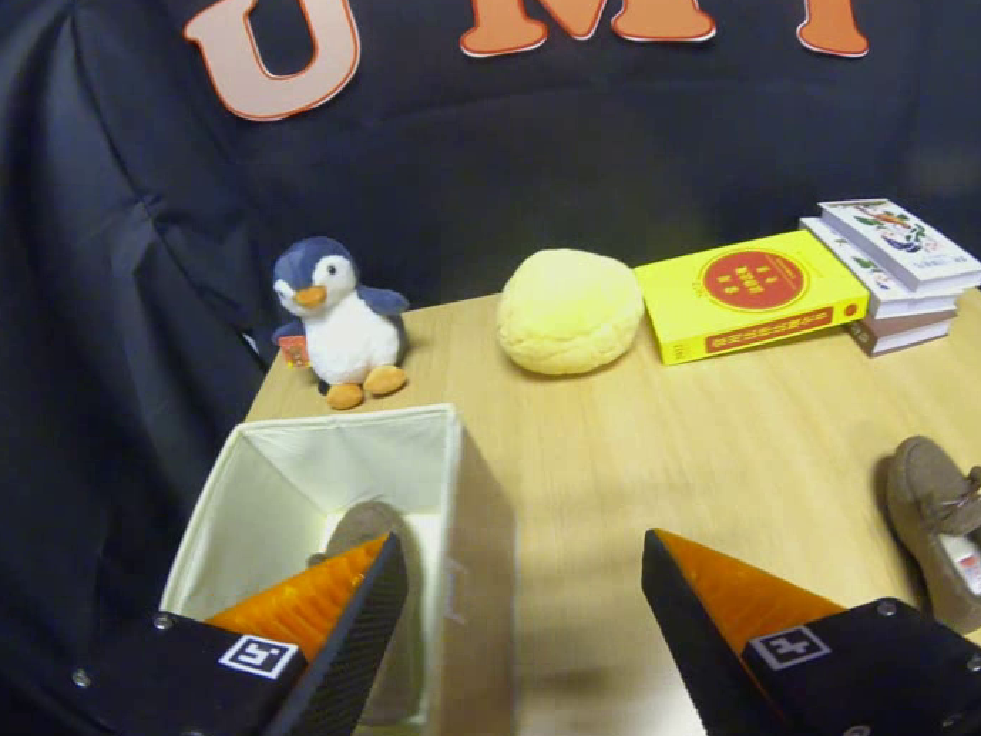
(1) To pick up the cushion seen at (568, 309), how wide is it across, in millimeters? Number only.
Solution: 161
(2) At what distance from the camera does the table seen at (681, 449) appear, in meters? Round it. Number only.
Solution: 0.43
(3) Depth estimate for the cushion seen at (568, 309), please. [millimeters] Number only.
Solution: 478
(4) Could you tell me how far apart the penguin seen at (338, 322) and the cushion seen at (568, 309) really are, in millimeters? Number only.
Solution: 274
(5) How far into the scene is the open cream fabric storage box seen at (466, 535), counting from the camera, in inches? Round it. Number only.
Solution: 10
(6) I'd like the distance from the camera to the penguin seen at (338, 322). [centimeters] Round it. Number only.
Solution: 53
